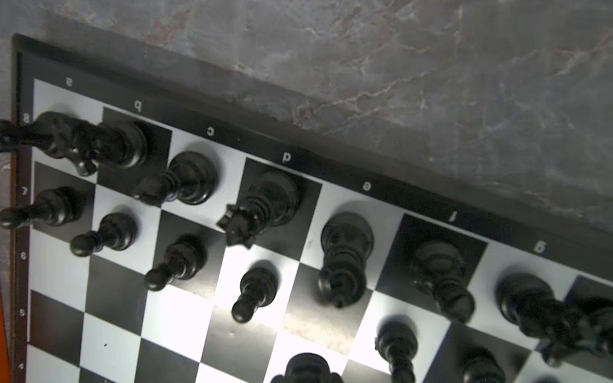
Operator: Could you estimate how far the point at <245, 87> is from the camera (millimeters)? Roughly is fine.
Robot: about 132 mm
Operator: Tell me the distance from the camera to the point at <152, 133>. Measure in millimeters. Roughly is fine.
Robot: about 124 mm
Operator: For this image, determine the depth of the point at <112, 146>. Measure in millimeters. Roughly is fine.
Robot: about 111 mm
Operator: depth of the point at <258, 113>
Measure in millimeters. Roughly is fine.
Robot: about 133 mm
